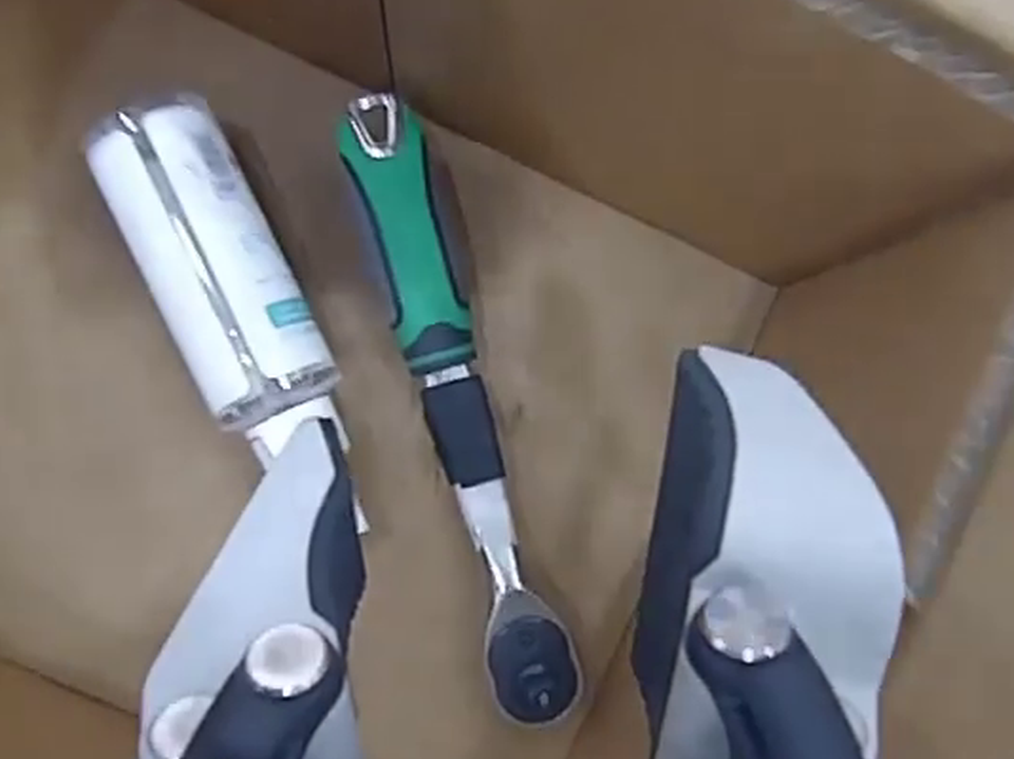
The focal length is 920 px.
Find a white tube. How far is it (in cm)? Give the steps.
Pixel: (225, 279)
Opposite edges: (156, 304), (278, 243)
Size in pixels = √((278 - 156)² + (304 - 243)²) = 136 px
Real size ≈ 3.9 cm
Depth = focal length × real size / size in pixels = 920 × 3.9 / 136 = 26.4 cm
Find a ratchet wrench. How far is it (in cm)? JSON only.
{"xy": [426, 279], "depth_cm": 27.6}
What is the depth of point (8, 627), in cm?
28.4
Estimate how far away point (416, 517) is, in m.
0.302
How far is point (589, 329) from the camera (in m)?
0.304
